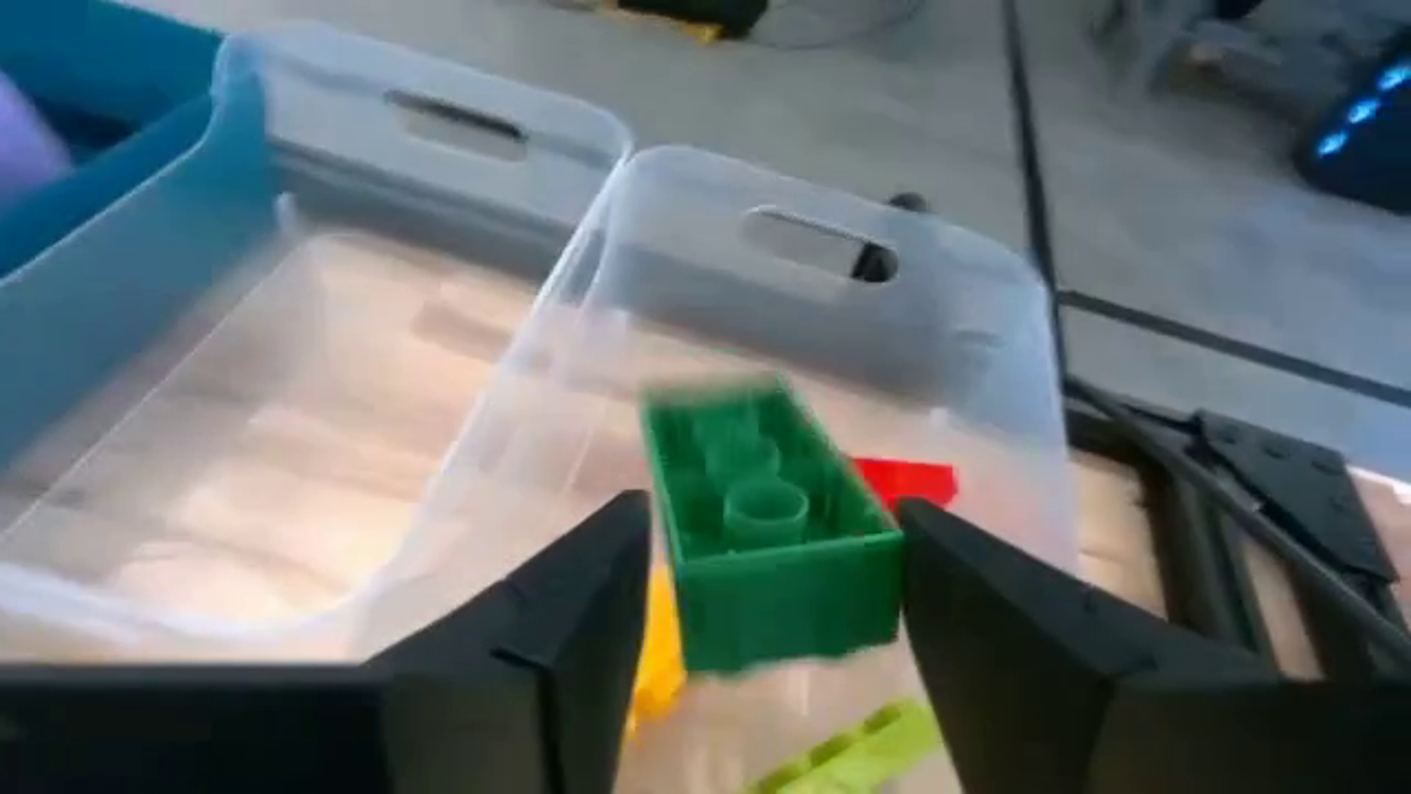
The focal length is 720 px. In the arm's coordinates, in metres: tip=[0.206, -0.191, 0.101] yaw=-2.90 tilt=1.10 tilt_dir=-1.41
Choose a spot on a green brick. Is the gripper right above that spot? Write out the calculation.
Green brick: pixel (766, 526)
Spot straight below the gripper: (775, 521)
Offset right in the image ≈ -0.003 m
Offset up in the image ≈ -0.005 m
Image right, in the arm's axes = (cos(yaw), sin(yaw)) = (cos(-2.90), sin(-2.90)) = (-0.971, -0.239)
Image up, in the arm's axes = (-sin(yaw), cos(yaw)) = (0.239, -0.971)
Move = offset right × image right + offset up × image up = -0.003 × (-0.971, -0.239) + (-0.005) × (0.239, -0.971) = (0.002, 0.006) m
Target = tip + move = (0.206, -0.191) + (0.002, 0.006) = (0.208, -0.185) m
Length of the move = √(0.002² + 0.006²) = 0.006 m
Lined up (within 0.02 m)? 0.006 < 0.02, so yes
